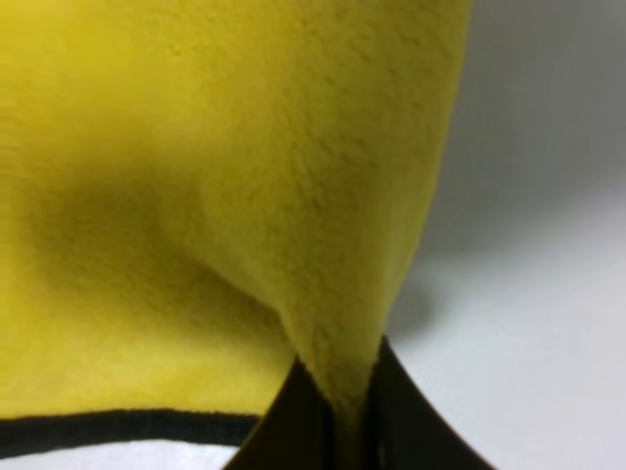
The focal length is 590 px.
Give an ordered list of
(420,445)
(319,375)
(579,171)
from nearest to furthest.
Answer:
1. (420,445)
2. (319,375)
3. (579,171)

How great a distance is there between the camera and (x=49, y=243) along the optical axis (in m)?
0.131

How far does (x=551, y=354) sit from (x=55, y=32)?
0.136 metres

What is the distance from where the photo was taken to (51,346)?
0.137 meters

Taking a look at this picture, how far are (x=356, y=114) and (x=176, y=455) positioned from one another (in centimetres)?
10.2

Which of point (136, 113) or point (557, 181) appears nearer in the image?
point (136, 113)

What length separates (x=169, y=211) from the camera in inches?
5.07

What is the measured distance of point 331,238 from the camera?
110 mm

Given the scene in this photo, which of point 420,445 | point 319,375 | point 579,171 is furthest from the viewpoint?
point 579,171

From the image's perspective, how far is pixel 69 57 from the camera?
4.60 inches

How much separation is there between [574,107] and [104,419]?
0.451ft

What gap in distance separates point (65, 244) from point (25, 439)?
58 mm

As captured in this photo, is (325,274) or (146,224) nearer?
(325,274)

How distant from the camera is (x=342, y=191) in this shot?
11.1 cm

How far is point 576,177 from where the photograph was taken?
14.3cm

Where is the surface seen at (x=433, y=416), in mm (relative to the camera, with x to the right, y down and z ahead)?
(17, 25, 81)

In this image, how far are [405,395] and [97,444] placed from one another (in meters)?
0.101

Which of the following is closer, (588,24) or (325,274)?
(325,274)

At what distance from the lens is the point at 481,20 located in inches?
5.24

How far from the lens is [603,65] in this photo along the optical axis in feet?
0.447

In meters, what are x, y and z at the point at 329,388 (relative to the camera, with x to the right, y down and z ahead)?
(0.003, 0.025, 0.096)

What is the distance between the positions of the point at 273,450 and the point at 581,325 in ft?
0.348

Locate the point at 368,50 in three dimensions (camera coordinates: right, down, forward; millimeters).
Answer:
(10, -33, 109)
